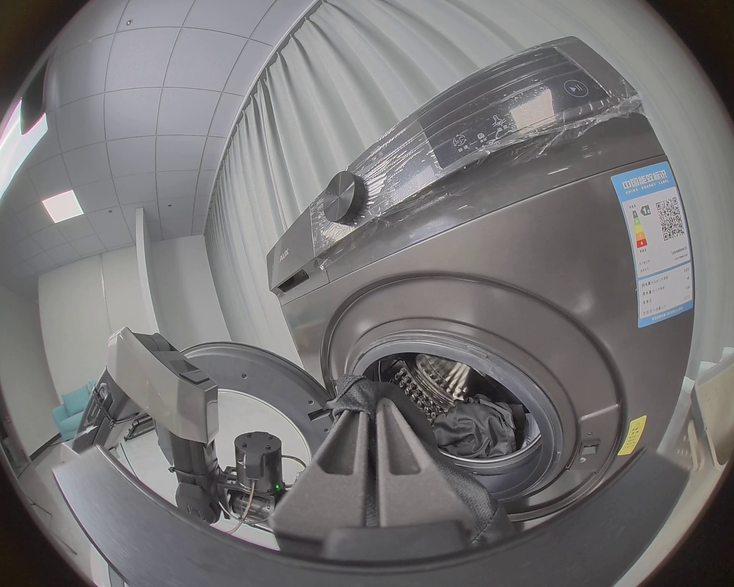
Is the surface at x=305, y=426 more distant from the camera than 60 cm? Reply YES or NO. NO
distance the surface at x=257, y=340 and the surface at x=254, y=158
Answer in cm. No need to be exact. 190 cm
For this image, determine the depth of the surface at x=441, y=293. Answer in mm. 183 mm
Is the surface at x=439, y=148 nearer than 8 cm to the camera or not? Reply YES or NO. NO
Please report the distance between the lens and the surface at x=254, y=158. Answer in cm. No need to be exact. 140 cm
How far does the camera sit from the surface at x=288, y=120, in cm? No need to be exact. 101 cm
